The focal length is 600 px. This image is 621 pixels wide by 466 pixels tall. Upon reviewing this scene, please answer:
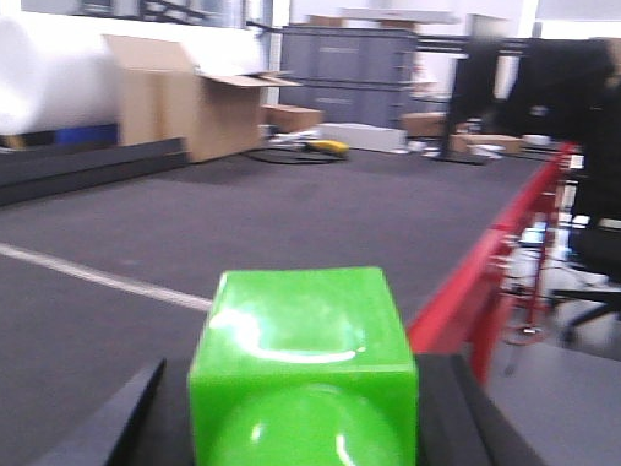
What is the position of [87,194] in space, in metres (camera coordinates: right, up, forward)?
(-0.500, 0.087, 1.345)

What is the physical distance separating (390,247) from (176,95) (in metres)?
0.842

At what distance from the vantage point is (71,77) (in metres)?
1.688

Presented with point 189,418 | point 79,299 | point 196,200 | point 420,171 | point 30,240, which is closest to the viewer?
point 189,418

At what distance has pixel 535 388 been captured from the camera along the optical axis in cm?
219.8

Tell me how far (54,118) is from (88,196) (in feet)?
1.787

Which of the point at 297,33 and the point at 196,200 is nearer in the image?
the point at 196,200

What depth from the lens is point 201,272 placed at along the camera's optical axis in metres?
0.937

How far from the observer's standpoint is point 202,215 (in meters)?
1.252

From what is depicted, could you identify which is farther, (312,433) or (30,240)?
(30,240)

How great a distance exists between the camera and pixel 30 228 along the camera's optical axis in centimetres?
108.4

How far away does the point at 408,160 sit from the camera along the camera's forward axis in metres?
2.104

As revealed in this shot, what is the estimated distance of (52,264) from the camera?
3.004 ft

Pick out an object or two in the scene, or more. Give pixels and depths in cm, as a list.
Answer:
- conveyor (79, 244): 100.2 cm

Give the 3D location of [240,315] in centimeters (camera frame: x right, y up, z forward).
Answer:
(-1.2, -1.4, 10.4)

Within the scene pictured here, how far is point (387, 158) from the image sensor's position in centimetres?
210.3

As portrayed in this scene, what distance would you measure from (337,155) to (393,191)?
1.699ft

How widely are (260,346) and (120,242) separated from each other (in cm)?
98.9
